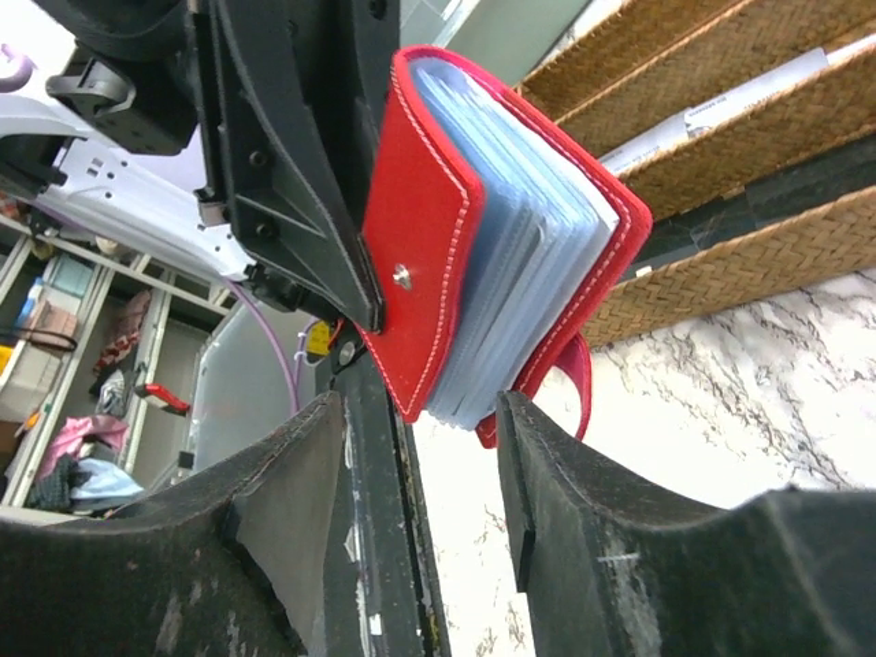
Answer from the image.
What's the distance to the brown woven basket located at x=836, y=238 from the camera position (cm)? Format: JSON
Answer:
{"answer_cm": 25.4}
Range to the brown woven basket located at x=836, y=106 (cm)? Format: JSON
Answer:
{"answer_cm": 28.3}
